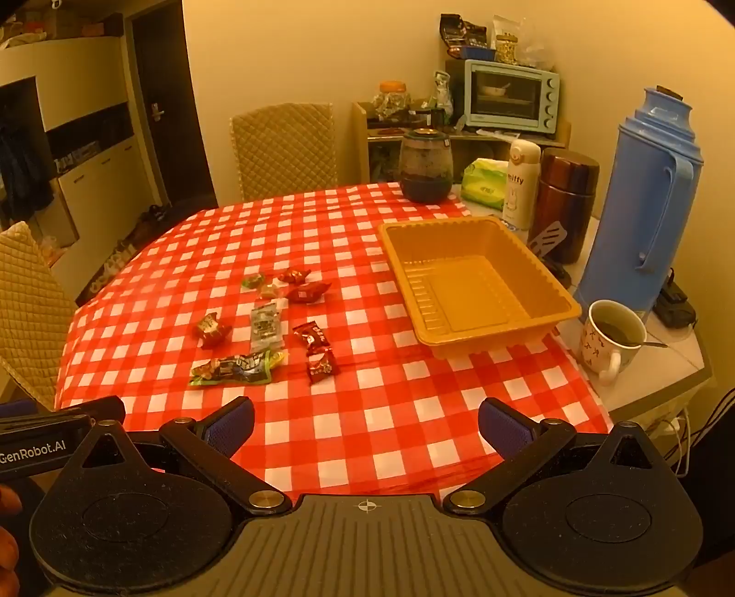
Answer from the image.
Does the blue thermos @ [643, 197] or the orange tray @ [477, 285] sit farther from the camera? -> The orange tray.
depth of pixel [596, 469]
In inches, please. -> 2.3 inches.
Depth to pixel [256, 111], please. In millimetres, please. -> 1151 millimetres.
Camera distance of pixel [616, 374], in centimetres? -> 30.9 centimetres.
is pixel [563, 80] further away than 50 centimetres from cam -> Yes.
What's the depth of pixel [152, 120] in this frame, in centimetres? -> 240.2 centimetres.
